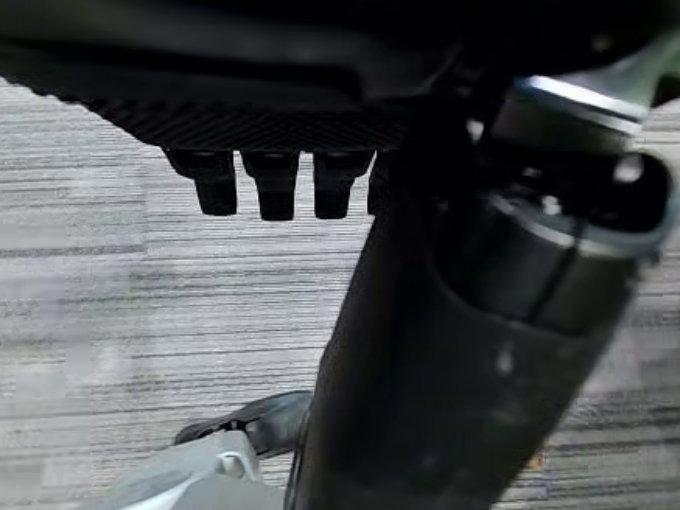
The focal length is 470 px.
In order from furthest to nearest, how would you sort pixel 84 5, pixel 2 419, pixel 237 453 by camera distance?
pixel 2 419
pixel 237 453
pixel 84 5

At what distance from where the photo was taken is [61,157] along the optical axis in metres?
0.585

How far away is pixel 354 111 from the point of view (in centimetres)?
6.3

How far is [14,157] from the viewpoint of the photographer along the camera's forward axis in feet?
1.899

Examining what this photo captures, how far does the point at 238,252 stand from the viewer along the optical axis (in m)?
0.589

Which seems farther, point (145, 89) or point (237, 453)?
point (237, 453)

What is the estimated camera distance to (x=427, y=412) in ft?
0.203

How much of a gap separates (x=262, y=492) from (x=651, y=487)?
0.601 meters

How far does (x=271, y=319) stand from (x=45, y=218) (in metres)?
0.306

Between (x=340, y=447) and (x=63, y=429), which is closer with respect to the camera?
(x=340, y=447)

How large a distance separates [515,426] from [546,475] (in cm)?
62.7

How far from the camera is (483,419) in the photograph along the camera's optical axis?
0.198ft

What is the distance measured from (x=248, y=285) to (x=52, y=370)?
0.254m

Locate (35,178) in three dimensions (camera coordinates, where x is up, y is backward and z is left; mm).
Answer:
(95, -577, 380)

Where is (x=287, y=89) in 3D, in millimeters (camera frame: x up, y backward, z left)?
(19, -56, 6)

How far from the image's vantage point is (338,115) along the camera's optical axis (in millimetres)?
67

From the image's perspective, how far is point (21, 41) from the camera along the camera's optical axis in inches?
2.00

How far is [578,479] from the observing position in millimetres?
587

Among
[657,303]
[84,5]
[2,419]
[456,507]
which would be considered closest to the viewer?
[84,5]

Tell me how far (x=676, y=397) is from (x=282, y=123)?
28.61 inches

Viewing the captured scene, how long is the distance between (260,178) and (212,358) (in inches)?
18.24

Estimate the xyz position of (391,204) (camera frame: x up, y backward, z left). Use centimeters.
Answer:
(0.7, -6.4, -0.7)

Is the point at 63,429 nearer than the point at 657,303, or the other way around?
the point at 63,429
